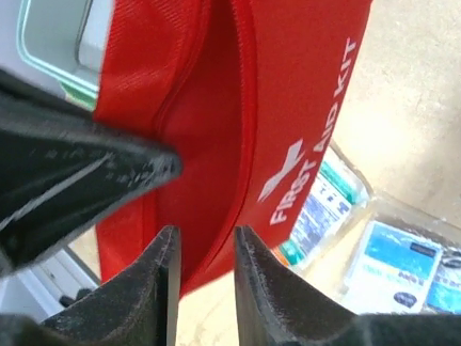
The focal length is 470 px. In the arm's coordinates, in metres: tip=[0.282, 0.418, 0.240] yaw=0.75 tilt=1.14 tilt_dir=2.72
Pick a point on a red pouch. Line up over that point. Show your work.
Red pouch: pixel (238, 21)
Going straight down, the gripper lands at: (412, 232)
Offset right in the image ≈ 0.015 m, ignoring height (the point only appears left of the landing spot because of the viewpoint)
Offset up in the image ≈ 0.066 m
Image right, in the arm's axes = (cos(yaw), sin(yaw)) = (cos(0.75), sin(0.75)) = (0.732, 0.682)
Image up, in the arm's axes = (-sin(yaw), cos(yaw)) = (-0.682, 0.732)
Move = offset right × image right + offset up × image up = 0.015 × (0.732, 0.682) + 0.066 × (-0.682, 0.732) = (-0.034, 0.059) m
New position = tip + move = (0.282, 0.418) + (-0.034, 0.059) = (0.248, 0.477) m
Length of the move = √((-0.034)² + 0.059²) = 0.068 m
Lined up already (within 0.02 m)? 0.068 ≥ 0.02, so no
